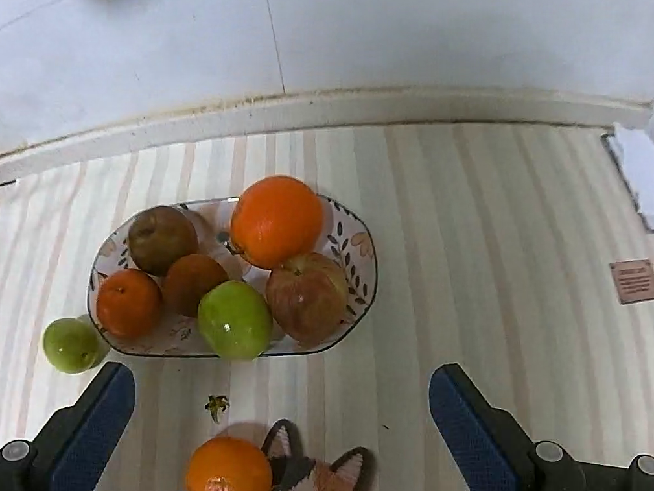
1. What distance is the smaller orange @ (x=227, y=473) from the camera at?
26cm
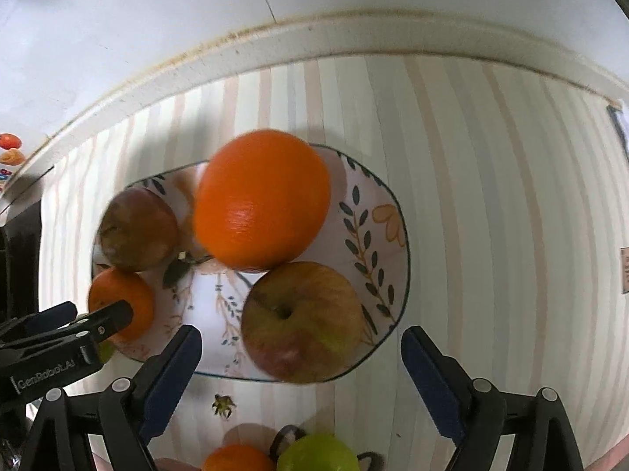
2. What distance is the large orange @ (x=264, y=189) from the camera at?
12cm
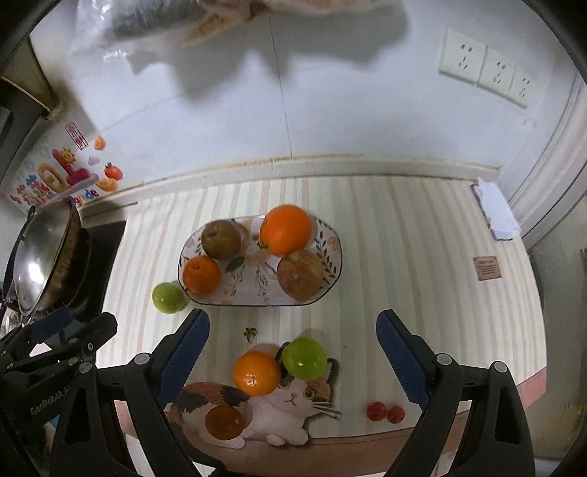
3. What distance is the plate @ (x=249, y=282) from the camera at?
36cm
